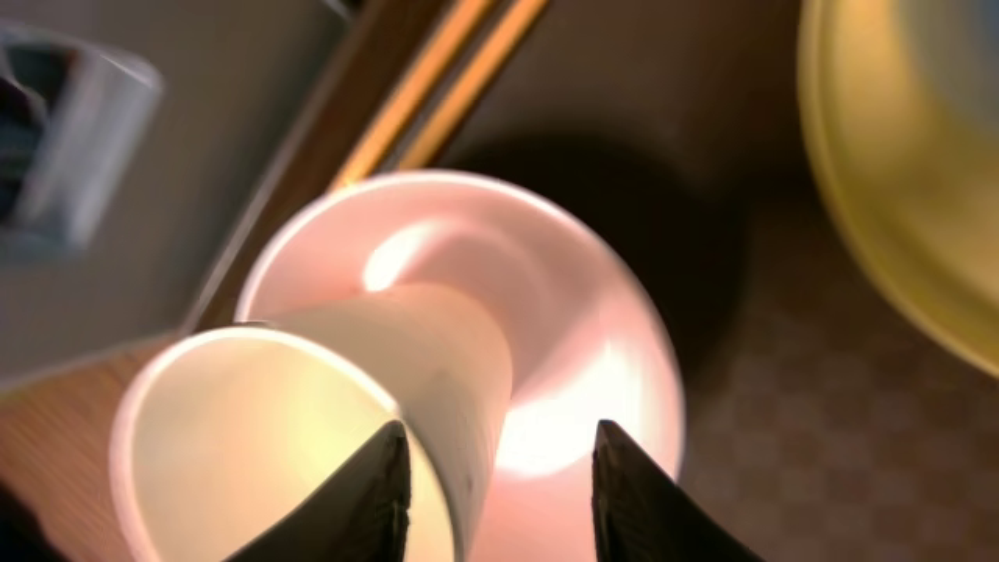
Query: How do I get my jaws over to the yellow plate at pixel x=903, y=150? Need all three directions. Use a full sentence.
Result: The displacement from the fingertips to the yellow plate at pixel x=903, y=150 in the end-effector frame is 108 millimeters to the right, 47 millimeters up and 64 millimeters forward.
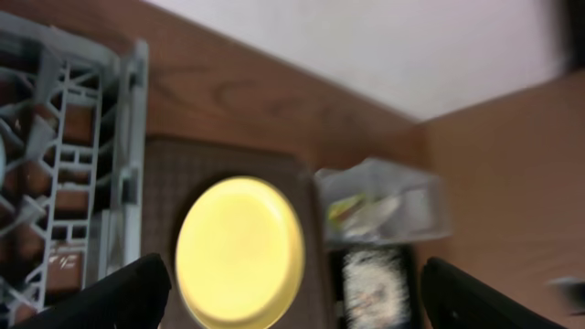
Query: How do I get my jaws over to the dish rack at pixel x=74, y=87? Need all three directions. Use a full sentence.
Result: The displacement from the fingertips to the dish rack at pixel x=74, y=87 in the end-effector frame is 210 millimeters to the left, 16 millimeters up and 212 millimeters forward.
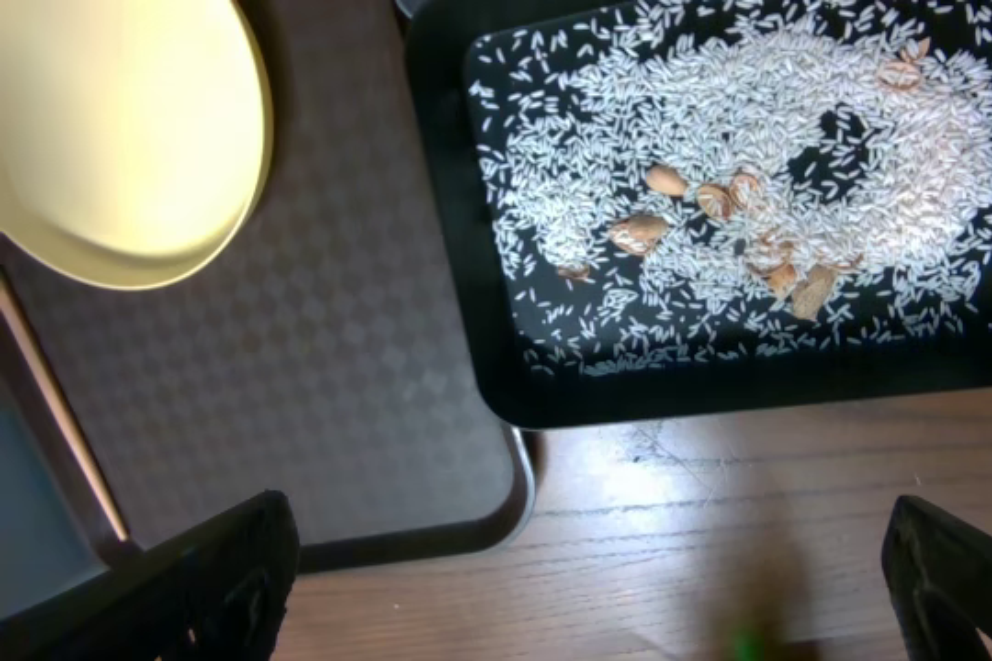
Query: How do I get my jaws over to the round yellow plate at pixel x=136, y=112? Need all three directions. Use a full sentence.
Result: The displacement from the fingertips to the round yellow plate at pixel x=136, y=112 in the end-effector frame is 228 millimeters to the left, 46 millimeters up and 245 millimeters forward.
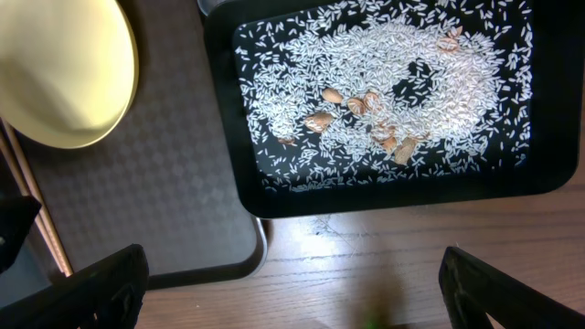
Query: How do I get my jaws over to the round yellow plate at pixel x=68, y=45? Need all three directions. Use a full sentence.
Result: The displacement from the fingertips to the round yellow plate at pixel x=68, y=45 in the end-effector frame is 228 millimeters to the left, 56 millimeters up and 249 millimeters forward.
